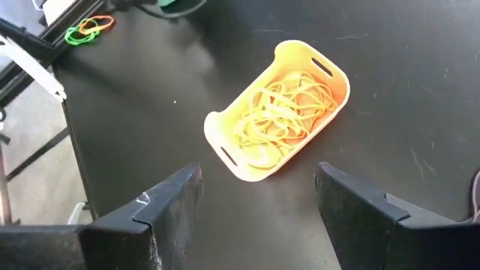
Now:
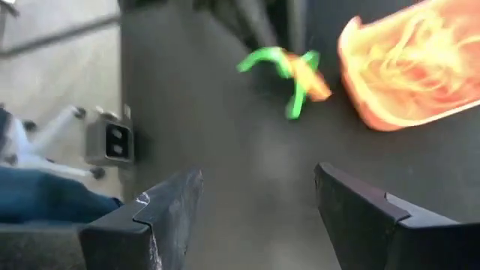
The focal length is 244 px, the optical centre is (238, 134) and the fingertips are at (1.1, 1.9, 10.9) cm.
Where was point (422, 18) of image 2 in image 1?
[257, 91]
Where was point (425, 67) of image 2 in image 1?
[276, 122]
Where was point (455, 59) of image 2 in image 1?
[293, 110]
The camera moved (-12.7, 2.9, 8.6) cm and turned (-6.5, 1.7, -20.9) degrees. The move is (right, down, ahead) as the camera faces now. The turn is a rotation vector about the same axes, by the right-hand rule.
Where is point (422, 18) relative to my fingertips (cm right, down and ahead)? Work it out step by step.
In image 1: (257, 91)
Lens distortion: small
With the camera's turn undone = (257, 91) rotated by (6.5, -1.7, 20.9) degrees = (270, 71)
Disparity in x = 270 − 422 = -152 px
Pixels from centre = 270 − 238 = 32 px
Depth = (focal length × move right − pixels from centre × move ahead) / disparity = (244 × (-12.7) − 32 × 8.6) / (-152) = (-3098.8 − 275.2) / (-152) = -3374 / (-152) = 22.2 cm
Right of the camera ≈ 17.1 cm
Down from the camera ≈ -10.7 cm
From the fingertips = (right, down, depth) − fingertips = (17.1, -10.7, 22.2) − (1.1, 1.9, 10.9) = (16.0, -12.6, 11.3) cm
Would closing now pinch that exact spot? no
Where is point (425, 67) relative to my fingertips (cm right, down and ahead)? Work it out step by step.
In image 1: (276, 122)
Lens distortion: small
With the camera's turn undone = (276, 122) rotated by (6.5, -1.7, 20.9) degrees = (276, 108)
Disparity in x = 276 − 425 = -149 px
Pixels from centre = 276 − 238 = 38 px
Depth = (focal length × move right − pixels from centre × move ahead) / disparity = (244 × (-12.7) − 38 × 8.6) / (-149) = (-3098.8 − 326.8) / (-149) = -3425.6 / (-149) = 23.0 cm
Right of the camera ≈ 18.0 cm
Down from the camera ≈ -6.4 cm
From the fingertips = (right, down, depth) − fingertips = (18.0, -6.4, 23.0) − (1.1, 1.9, 10.9) = (16.9, -8.3, 12.1) cm
Would closing now pinch that exact spot? no
